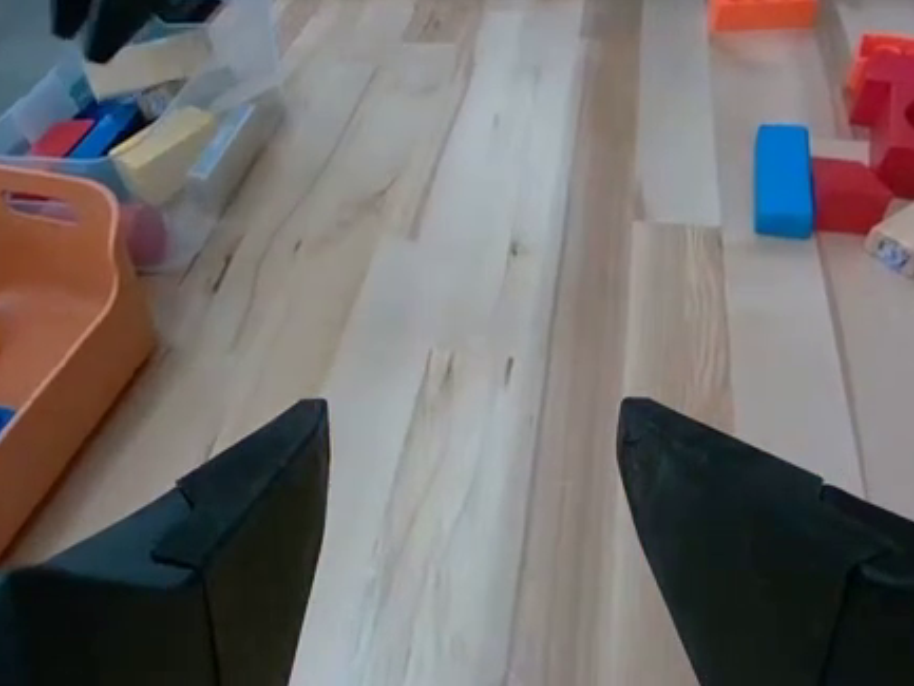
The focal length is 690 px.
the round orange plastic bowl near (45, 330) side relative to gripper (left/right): Left.
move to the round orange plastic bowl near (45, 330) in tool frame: Left by 19.8 cm, down by 7.2 cm, forward by 22.9 cm.
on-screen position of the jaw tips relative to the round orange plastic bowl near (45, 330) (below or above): Below.
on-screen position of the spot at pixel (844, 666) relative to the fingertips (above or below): Below.
